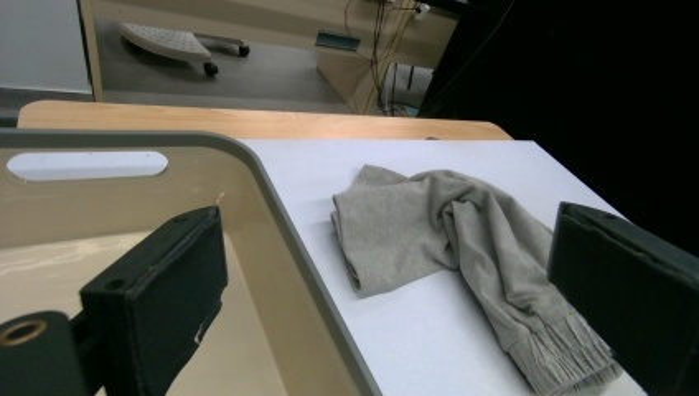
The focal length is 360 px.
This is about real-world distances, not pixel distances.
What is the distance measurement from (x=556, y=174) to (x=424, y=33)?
1.322m

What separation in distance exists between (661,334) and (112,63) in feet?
6.421

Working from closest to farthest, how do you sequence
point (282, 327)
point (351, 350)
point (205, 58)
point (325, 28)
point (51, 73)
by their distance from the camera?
point (351, 350), point (282, 327), point (51, 73), point (325, 28), point (205, 58)

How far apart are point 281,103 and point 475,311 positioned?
5.296 ft

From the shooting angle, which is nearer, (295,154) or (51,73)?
(295,154)

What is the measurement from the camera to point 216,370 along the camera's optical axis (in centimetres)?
22.4

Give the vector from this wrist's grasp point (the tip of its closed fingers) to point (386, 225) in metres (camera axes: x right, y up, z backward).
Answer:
(0.026, -0.019, -0.237)

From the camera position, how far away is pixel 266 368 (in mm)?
233

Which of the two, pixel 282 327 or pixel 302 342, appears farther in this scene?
pixel 282 327

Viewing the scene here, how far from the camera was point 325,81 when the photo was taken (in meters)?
2.133

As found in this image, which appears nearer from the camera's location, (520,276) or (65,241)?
(65,241)

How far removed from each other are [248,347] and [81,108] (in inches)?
13.36

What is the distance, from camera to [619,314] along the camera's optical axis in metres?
0.072

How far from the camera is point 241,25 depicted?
53.51 inches

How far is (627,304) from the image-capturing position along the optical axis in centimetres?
7.0

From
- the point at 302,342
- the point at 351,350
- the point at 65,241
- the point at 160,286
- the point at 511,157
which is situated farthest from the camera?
the point at 511,157

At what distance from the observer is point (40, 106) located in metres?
0.373

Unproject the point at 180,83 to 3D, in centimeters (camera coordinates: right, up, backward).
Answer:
(-77.2, 52.3, -162.2)

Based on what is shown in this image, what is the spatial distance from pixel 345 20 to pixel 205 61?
70.8 centimetres

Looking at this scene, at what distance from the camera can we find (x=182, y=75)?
5.487 ft

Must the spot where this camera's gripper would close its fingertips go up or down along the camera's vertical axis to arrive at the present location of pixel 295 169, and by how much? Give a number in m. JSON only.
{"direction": "up", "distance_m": 0.041}

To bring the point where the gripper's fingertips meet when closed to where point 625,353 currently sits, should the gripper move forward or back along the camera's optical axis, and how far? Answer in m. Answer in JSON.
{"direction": "back", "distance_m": 0.042}

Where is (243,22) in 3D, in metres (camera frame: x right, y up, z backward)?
(-0.407, 0.669, -1.354)

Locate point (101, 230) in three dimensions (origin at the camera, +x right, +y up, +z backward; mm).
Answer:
(-183, -23, -261)

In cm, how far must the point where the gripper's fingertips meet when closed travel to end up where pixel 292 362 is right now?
14.7

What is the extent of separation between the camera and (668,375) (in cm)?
6.3

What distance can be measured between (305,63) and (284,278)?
2.229 metres
